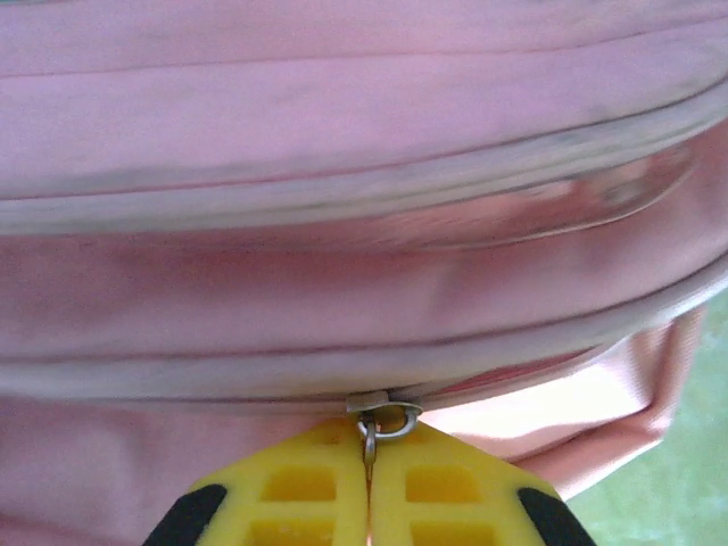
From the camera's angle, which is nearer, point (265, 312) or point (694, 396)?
point (265, 312)

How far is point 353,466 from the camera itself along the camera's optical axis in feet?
0.228

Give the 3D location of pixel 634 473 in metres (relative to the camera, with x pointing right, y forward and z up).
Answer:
(0.142, 0.233, -0.106)

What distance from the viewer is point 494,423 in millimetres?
106

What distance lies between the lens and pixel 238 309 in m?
0.077

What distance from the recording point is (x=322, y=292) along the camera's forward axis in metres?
0.079

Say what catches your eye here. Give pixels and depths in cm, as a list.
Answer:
- slider (381, 405): 8.0 cm

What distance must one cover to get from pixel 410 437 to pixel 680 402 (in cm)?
24.7

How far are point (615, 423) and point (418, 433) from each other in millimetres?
70

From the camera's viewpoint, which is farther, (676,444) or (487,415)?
(676,444)

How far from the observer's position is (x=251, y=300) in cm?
7.8

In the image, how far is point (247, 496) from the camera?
62 mm

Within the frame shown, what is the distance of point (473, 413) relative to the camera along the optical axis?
4.02 inches

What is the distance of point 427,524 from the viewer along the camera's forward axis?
0.058m

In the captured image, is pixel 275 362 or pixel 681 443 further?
pixel 681 443

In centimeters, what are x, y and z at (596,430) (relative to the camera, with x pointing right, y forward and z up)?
(6.3, 12.0, -4.3)

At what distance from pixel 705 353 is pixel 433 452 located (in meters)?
0.270
